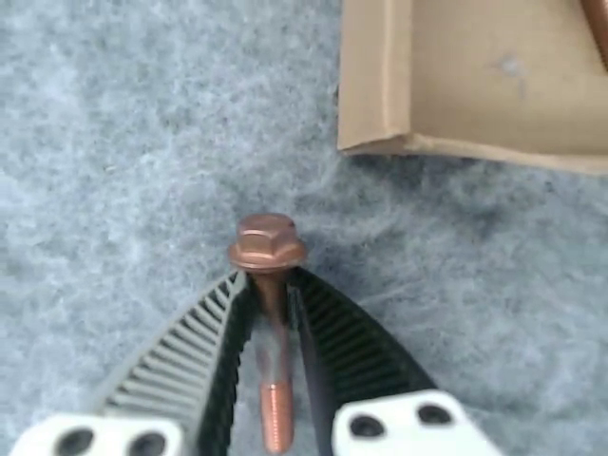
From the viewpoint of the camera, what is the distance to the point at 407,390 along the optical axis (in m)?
0.081

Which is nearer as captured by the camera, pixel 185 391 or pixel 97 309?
pixel 185 391

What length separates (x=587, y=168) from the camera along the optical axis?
9.9 cm

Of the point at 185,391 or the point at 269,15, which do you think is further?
the point at 269,15

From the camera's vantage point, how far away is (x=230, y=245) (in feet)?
0.381

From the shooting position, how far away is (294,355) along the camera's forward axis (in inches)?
5.25

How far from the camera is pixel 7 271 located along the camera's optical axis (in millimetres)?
119

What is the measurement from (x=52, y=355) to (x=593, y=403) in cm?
18.0

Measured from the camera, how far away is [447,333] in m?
0.141

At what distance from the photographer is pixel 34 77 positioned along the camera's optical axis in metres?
0.118

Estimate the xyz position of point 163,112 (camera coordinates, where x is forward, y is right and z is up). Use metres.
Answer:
(0.124, -0.040, 0.034)

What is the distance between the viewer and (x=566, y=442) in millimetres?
152

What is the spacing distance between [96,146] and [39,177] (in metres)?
0.017

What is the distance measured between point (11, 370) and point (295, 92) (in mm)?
115

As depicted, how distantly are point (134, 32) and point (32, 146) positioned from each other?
43mm

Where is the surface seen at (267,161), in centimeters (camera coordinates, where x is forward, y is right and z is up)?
(12.9, -1.1, 2.1)

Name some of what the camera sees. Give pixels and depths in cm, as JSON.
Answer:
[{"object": "bolt", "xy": [268, 245], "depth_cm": 11.1}]
